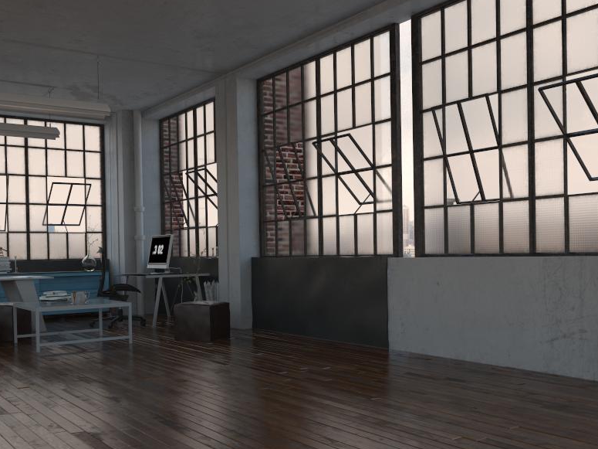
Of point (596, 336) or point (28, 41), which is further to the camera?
point (28, 41)

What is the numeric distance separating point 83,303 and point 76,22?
288 cm

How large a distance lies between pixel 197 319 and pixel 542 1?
459cm

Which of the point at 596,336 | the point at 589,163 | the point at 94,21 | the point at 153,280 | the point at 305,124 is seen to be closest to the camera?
the point at 596,336

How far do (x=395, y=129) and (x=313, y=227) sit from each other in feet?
5.50

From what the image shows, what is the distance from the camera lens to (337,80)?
7.54 meters

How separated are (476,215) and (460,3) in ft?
6.14

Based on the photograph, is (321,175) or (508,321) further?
(321,175)

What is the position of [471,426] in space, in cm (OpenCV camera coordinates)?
(92, 108, 362)

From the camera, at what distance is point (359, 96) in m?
7.24

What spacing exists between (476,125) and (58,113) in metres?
4.64

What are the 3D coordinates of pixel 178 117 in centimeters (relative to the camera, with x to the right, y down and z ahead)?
(-188, -167, 1081)

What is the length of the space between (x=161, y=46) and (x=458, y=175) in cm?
367

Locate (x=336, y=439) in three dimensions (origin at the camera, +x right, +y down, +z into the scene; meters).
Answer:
(0.19, 1.09, 3.42)

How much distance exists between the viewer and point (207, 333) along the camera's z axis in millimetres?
7456

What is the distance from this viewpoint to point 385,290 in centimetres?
663

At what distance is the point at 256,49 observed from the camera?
310 inches

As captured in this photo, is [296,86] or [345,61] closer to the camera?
[345,61]

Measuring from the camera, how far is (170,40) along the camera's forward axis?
7503mm

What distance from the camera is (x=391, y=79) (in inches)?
267

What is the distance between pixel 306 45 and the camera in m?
7.46

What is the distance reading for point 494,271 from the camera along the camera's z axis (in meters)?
5.58

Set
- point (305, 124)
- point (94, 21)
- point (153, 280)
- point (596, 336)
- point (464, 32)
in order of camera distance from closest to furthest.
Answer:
point (596, 336), point (464, 32), point (94, 21), point (305, 124), point (153, 280)
